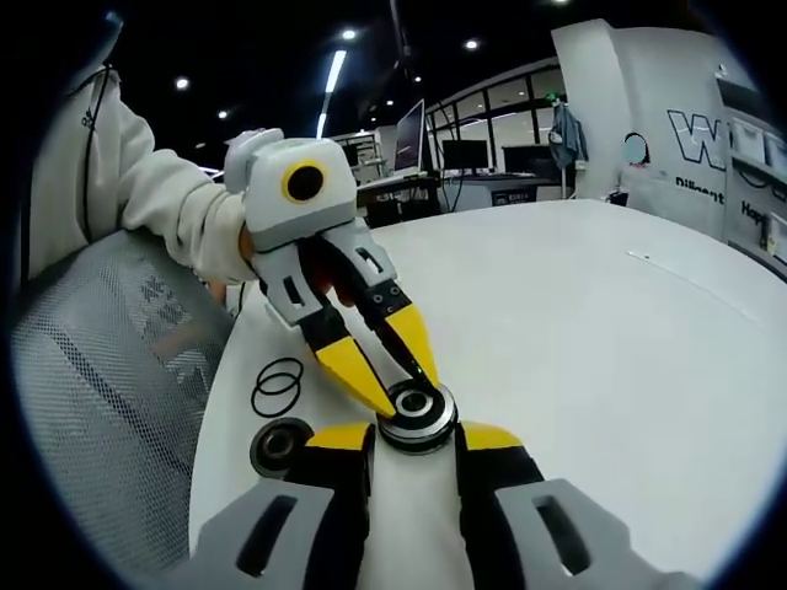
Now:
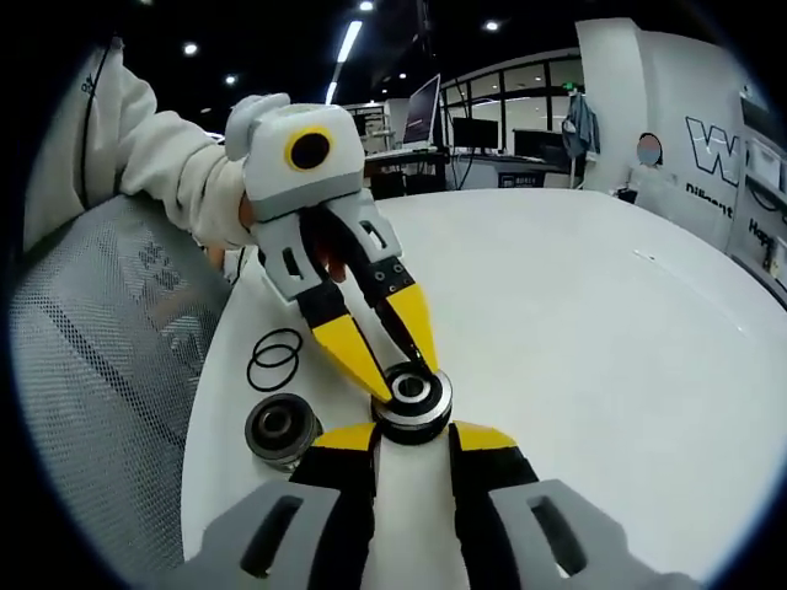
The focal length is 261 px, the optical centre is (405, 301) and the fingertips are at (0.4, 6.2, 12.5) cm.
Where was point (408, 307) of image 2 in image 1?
[407, 326]
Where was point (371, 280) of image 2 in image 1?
[370, 303]
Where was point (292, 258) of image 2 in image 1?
[292, 286]
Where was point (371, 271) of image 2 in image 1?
[370, 294]
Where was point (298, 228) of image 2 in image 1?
[297, 257]
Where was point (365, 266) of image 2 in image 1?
[364, 290]
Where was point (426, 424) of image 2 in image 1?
[430, 436]
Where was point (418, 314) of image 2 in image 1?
[417, 332]
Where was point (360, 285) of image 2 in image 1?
[360, 309]
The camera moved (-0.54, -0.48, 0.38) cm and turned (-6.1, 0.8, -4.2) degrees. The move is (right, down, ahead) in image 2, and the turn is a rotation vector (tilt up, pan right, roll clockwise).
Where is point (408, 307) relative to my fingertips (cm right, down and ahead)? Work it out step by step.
Same point in image 1: (407, 326)
Lens distortion: small
Corrected for the turn = (407, 326) rotated by (6.1, -0.8, 4.2) degrees = (403, 298)
Disparity in y = 298 - 307 = -9 px, too small to triangulate
Depth ≈ 14.0 cm
Right of the camera = (x - centre x) × depth / focal length = (408 - 405) × 14.0 / 261 = 0.2 cm
Down from the camera = (y - centre y) × depth / focal length = (307 - 301) × 14.0 / 261 = 0.3 cm
Offset = (right, down, depth) - fingertips = (0.2, 0.3, 14.0) - (0.4, 6.2, 12.5) = (-0.2, -5.9, 1.5) cm
Is that point where the fingertips would close? no
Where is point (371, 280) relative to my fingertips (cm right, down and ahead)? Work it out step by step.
Same point in image 1: (370, 303)
Lens distortion: small
Corrected for the turn = (370, 303) rotated by (6.1, -0.8, 4.2) degrees = (367, 272)
Disparity in y = 272 - 280 = -8 px, too small to triangulate
Depth ≈ 14.3 cm
Right of the camera = (x - centre x) × depth / focal length = (371 - 405) × 14.3 / 261 = -1.9 cm
Down from the camera = (y - centre y) × depth / focal length = (280 - 301) × 14.3 / 261 = -1.2 cm
Offset = (right, down, depth) - fingertips = (-1.9, -1.2, 14.3) - (0.4, 6.2, 12.5) = (-2.3, -7.4, 1.8) cm
Is that point where the fingertips would close? no
